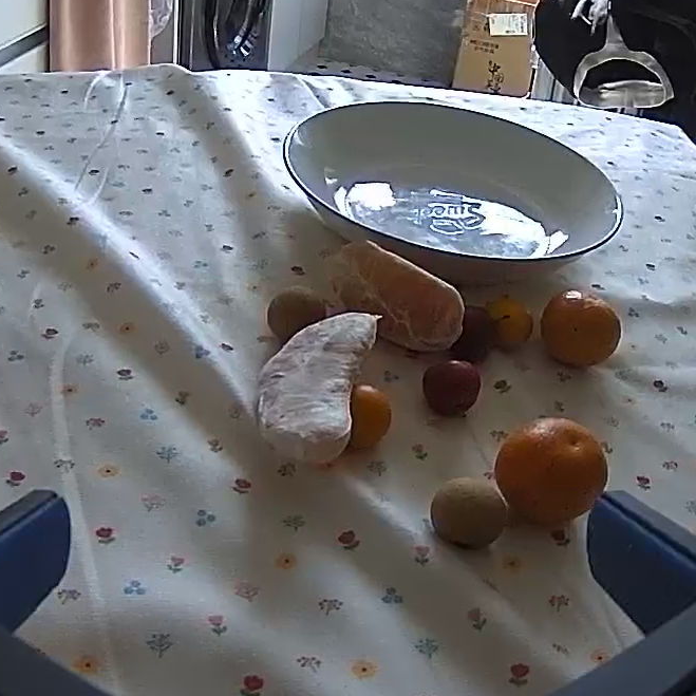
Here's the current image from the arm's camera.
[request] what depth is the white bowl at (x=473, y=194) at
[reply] About 19.9 inches.
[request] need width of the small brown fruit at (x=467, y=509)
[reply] I'd put it at 1.1 inches.
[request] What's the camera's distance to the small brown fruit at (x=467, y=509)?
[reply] Roughly 10.9 inches from the viewpoint.
